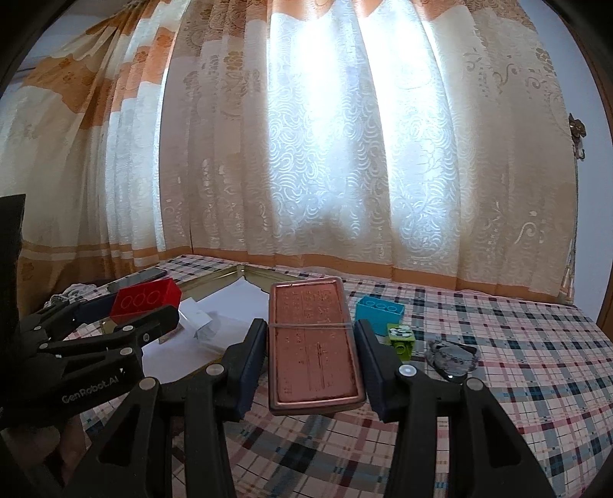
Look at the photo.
Please check if the flat copper-pink tin located at (312, 341)'s width goes beyond 7 centimetres. Reply YES or NO. -> NO.
Tell me how far into the scene the flat copper-pink tin located at (312, 341) sits, measured from the camera. -> About 10.5 centimetres.
Next, the distance between the flat copper-pink tin located at (312, 341) and the red brick located at (148, 303). -> About 13.2 centimetres.
Looking at this photo, what's the depth of the red brick located at (148, 303)? -> About 14.8 centimetres.
